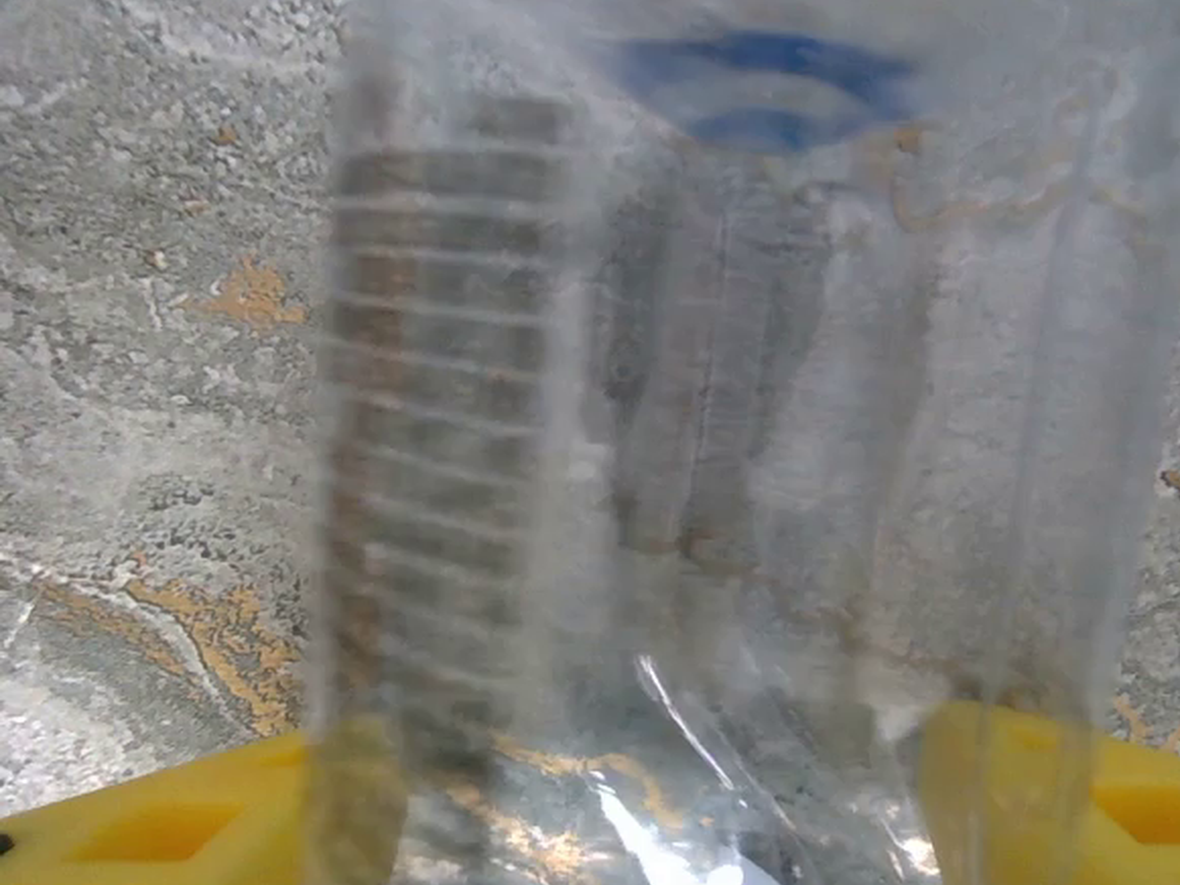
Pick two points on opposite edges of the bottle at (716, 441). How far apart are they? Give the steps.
Real size ≈ 9.2 cm
Opposite edges: (329, 429), (1155, 456)
Size in pixels = sqrt((1155 - 329)^2 + (456 - 429)^2) = 826 px
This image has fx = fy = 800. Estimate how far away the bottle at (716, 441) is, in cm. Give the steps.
Distance = focal length * real size / size in pixels = 800 * 9.2 / 826 = 8.9 cm
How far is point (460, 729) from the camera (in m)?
0.094
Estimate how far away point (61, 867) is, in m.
0.060
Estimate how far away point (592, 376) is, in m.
0.086
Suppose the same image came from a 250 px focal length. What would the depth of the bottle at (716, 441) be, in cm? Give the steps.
Distance = focal length * real size / size in pixels = 250 * 9.2 / 826 = 2.8 cm
